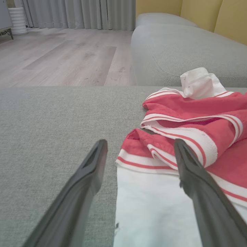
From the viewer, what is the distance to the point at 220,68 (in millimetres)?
515

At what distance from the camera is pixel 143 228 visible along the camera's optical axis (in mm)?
117

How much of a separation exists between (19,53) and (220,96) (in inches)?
84.92

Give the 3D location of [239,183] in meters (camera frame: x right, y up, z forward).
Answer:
(0.103, -0.054, 0.136)

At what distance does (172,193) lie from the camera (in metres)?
0.135

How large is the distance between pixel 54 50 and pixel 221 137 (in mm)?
2191

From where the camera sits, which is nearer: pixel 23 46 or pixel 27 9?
pixel 23 46

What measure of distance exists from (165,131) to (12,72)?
1624 millimetres

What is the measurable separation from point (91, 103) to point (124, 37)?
2.762 m

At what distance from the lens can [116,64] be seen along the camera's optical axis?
1612 mm

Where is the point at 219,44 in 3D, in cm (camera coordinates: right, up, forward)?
(42.4, 34.9, 71.1)

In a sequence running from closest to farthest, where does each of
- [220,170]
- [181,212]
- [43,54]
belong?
[181,212], [220,170], [43,54]

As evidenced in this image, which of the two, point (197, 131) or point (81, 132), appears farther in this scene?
point (81, 132)

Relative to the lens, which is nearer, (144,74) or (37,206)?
(37,206)

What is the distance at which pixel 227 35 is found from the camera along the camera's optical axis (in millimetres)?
1120

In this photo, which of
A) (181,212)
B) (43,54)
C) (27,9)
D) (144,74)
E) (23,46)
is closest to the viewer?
(181,212)

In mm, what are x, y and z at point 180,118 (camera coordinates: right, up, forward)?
(70, 6, 202)

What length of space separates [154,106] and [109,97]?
0.314 feet

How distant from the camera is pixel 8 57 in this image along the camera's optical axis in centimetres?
176.9

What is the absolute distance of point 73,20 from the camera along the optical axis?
10.486 ft

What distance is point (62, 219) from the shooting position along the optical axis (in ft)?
0.209

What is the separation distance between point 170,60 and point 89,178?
57.5cm

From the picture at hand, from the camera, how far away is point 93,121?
9.19 inches
